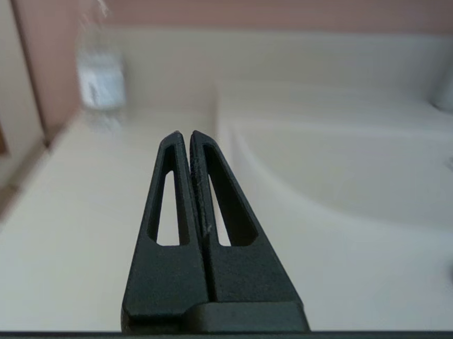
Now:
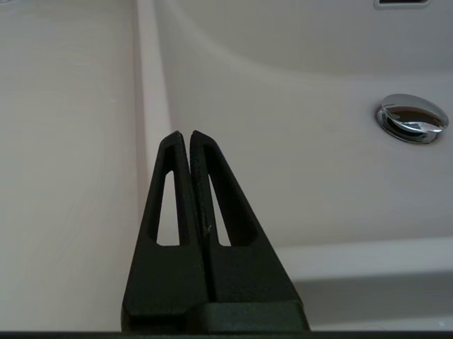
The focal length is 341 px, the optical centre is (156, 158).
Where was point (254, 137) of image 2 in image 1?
[316, 285]
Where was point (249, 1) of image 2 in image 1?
[317, 153]
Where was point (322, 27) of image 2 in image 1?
[390, 180]
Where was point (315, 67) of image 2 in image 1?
[384, 216]
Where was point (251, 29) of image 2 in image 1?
[319, 176]
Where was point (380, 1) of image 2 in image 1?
out of view
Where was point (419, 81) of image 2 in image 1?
out of view
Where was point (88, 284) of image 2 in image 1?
out of view
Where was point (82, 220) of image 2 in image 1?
out of view
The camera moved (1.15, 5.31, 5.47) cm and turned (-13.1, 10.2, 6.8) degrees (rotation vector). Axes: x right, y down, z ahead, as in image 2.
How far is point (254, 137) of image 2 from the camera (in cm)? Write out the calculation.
Same point in image 1: (316, 285)
Lens distortion: small
With the camera's turn undone = (316, 285) rotated by (13.1, -10.2, -6.8) degrees = (249, 183)
Shift in y = 183 - 137 = 46 px
Pixels from centre = 183 - 158 = 25 px
Depth = (focal length · move down - pixels from centre · move ahead) / shift = (341 · 5.31 - 25 · 5.47) / 46 = (1810.71 - 136.75) / 46 = 1673.96 / 46 = 36.4 cm
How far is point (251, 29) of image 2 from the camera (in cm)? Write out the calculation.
Same point in image 1: (319, 176)
Lens distortion: small
With the camera's turn undone = (319, 176) rotated by (13.1, -10.2, -6.8) degrees = (248, 84)
Shift in y = 84 - 29 = 55 px
Pixels from centre = 84 - 158 = -74 px
Depth = (focal length · move down - pixels from centre · move ahead) / shift = (341 · 5.31 - (-74) · 5.47) / 55 = (1810.71 - (-404.78)) / 55 = 2215.49 / 55 = 40.3 cm
